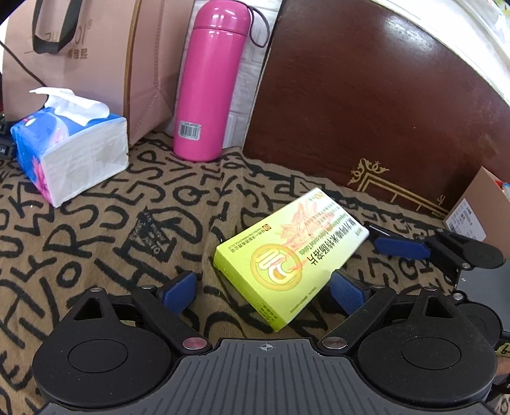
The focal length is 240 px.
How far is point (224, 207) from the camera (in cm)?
19.6
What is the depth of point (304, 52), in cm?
23.1
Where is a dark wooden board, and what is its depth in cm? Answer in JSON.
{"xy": [382, 105], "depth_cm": 25.3}
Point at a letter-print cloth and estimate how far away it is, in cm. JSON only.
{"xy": [96, 242], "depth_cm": 15.0}
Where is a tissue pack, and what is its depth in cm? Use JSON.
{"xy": [69, 150], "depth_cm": 14.4}
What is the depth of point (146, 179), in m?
0.216
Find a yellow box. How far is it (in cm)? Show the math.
Position in the image: (286, 258)
Endpoints: (261, 220), (325, 284)
Apparent size = √((325 - 261)² + (284 - 220)²) = 91 px
Physical size ≈ 6.5 cm
Depth = focal length · physical size / apparent size = 240 · 6.5 / 91 = 17.1 cm
